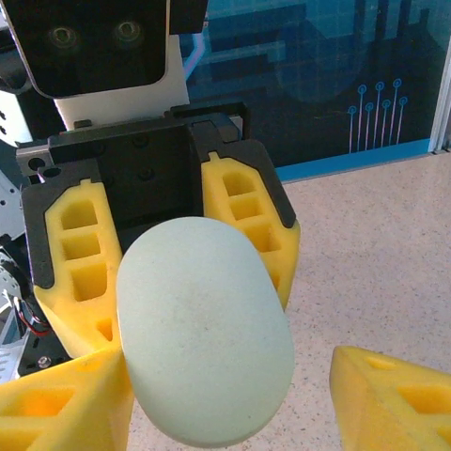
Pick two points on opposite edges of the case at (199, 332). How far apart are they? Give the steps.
Physical span ≈ 3.9 cm
Endpoints: (124, 353), (283, 310)
Apparent span = √((283 − 124)² + (353 − 310)²) = 165 px
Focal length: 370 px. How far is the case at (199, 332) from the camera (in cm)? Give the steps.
Distance = focal length × physical span / apparent span = 370 × 3.9 / 165 = 8.7 cm
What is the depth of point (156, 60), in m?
0.118
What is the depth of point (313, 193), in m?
0.688
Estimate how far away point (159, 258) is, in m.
0.094
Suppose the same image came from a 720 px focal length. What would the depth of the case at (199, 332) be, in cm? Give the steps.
Distance = focal length × physical span / apparent span = 720 × 3.9 / 165 = 17.0 cm
